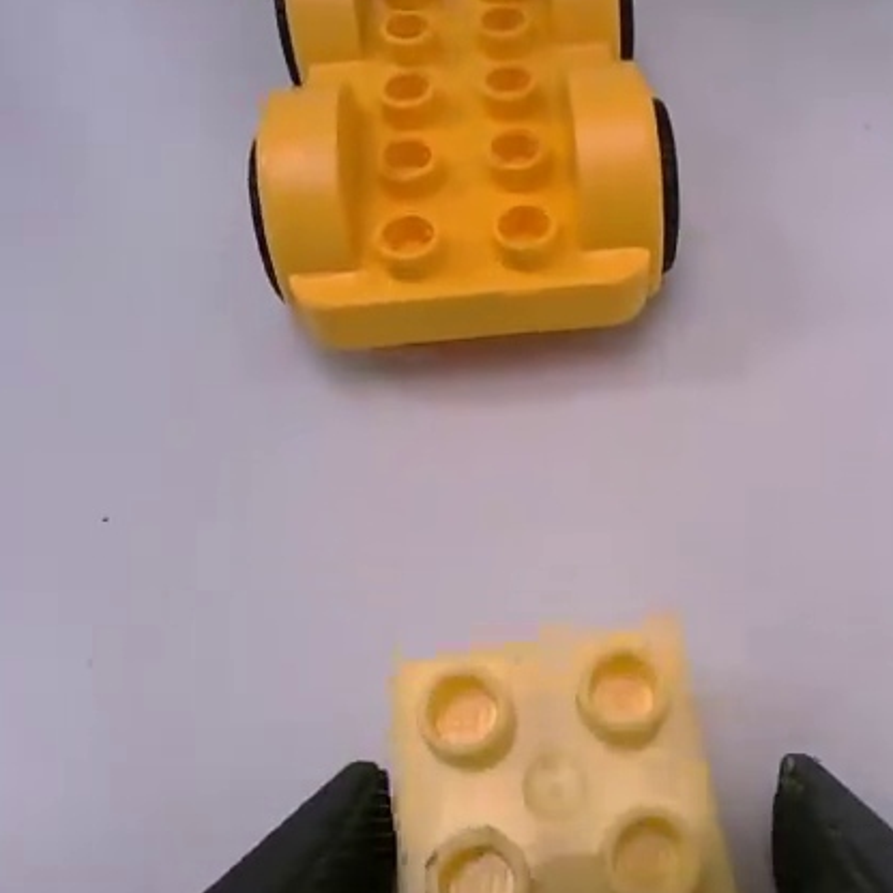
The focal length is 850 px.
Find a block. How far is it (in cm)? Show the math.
Position in the image: (565, 874)
Endpoints: (397, 828), (716, 810)
Apparent size = sqrt((716 - 397)**2 + (828 - 810)**2) = 320 px
True size ~ 3.1 cm
Distance from the camera = focal length * true size / apparent size = 850 * 3.1 / 320 = 8.2 cm
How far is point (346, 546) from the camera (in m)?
0.12
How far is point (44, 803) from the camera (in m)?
0.10
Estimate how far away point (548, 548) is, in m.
0.12
